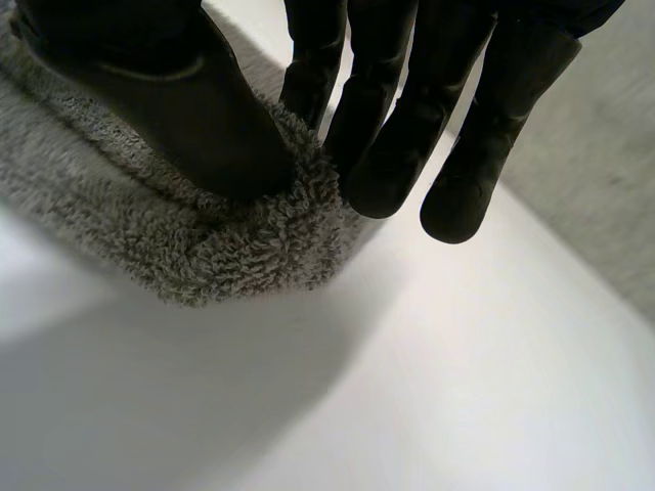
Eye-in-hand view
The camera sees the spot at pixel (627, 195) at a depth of 545 mm.
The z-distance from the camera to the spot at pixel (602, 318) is 499 mm.
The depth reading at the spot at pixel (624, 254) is 564 mm.
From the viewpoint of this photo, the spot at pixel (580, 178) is 568 mm away.
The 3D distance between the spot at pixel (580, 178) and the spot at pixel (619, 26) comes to 193 mm.
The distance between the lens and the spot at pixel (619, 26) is 505 mm.
